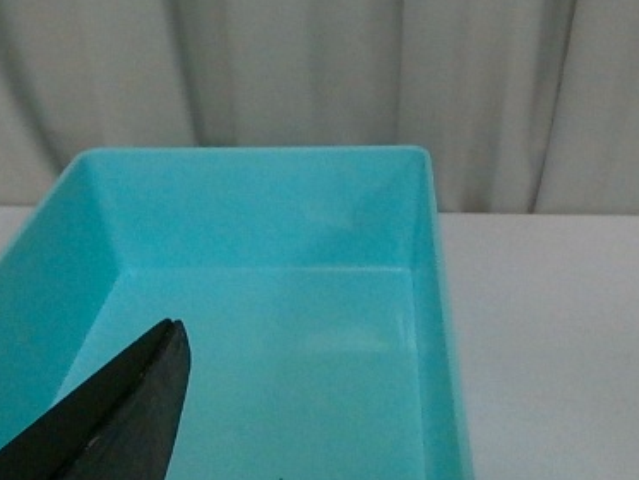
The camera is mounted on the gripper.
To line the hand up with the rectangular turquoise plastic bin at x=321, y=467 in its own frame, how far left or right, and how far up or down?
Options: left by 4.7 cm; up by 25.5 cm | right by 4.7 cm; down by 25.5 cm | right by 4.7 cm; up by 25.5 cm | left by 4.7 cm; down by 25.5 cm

left by 4.7 cm; down by 25.5 cm

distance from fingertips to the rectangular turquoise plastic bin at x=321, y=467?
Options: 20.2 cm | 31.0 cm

31.0 cm

